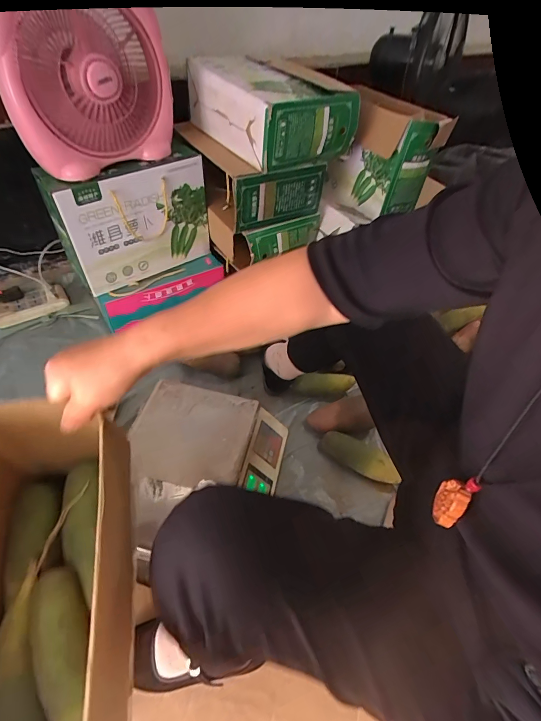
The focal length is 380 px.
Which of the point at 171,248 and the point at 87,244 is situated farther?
the point at 171,248

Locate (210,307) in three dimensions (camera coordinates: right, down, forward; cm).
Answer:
(-5.4, -4.7, 33.5)

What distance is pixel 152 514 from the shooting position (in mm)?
643

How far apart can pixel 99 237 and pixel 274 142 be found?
0.45 m

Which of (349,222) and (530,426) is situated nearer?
(530,426)

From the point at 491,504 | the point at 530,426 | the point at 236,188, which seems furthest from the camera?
the point at 236,188

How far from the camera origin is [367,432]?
0.88m

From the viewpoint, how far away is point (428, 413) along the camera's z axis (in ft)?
1.74

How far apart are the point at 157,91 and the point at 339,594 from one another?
3.020 feet

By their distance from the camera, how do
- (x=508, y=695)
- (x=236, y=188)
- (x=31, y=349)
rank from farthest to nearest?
1. (x=31, y=349)
2. (x=236, y=188)
3. (x=508, y=695)

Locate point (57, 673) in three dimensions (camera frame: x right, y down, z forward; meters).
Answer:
(-0.203, 0.298, 0.358)

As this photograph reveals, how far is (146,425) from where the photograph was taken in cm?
75.2

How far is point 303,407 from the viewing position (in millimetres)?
924

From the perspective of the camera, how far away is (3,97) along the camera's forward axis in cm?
68.9

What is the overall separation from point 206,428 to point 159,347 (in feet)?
1.50

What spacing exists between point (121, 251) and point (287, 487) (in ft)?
2.22

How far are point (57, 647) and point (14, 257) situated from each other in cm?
108.0

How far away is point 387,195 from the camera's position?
1041 mm

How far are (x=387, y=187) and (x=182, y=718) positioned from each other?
3.907 feet

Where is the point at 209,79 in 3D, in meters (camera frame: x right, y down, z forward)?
(-0.147, -0.674, 0.903)

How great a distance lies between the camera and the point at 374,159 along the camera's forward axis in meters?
1.03

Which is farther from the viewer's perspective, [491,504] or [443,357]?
[443,357]

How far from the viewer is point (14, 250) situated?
108.2cm
